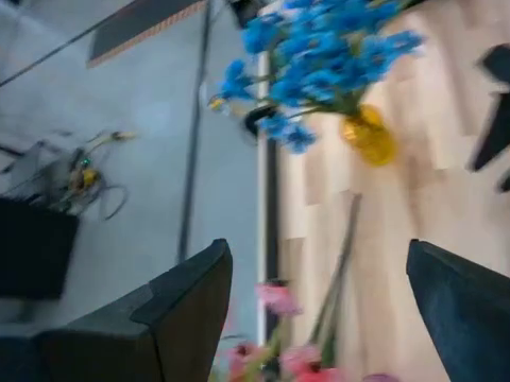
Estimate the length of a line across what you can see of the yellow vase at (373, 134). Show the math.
Real size ≈ 5.6 cm
Endpoints: (352, 146), (385, 128)
Size in the image = √((385 - 352)² + (146 - 128)²) = 38 px
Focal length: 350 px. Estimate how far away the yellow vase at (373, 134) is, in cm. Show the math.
Distance from the camera = focal length · real size / size in the image = 350 · 5.6 / 38 = 51.6 cm
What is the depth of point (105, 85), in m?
2.859
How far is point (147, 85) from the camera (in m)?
2.553
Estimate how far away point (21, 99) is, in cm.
359.5
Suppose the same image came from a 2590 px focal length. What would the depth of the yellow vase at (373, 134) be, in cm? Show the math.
Distance from the camera = focal length · real size / size in the image = 2590 · 5.6 / 38 = 381.7 cm
